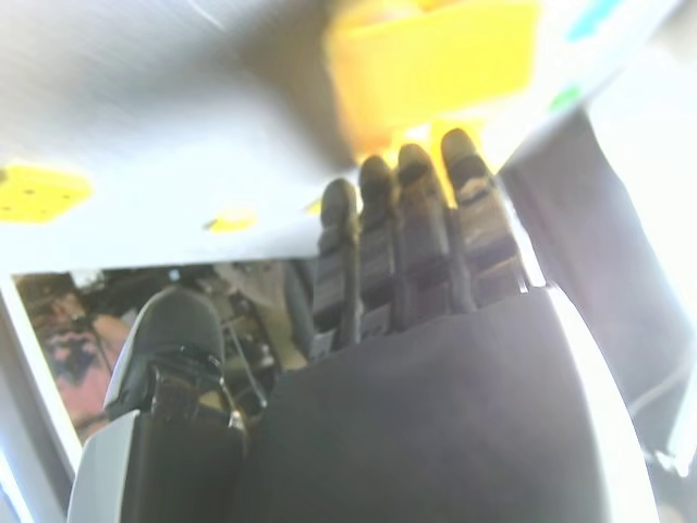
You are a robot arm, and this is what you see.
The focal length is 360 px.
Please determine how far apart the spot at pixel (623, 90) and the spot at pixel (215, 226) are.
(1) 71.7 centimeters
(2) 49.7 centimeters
2
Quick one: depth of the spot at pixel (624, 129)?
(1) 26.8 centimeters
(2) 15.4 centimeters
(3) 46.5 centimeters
3
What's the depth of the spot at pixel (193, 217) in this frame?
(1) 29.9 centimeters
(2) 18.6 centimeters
1
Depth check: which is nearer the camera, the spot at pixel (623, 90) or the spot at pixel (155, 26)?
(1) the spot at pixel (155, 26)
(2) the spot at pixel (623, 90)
1
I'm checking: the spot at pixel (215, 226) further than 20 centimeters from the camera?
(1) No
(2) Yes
2
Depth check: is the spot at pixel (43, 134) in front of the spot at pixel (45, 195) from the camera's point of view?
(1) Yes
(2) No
1
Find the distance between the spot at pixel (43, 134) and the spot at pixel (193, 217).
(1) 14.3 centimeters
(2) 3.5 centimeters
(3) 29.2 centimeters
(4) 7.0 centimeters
1
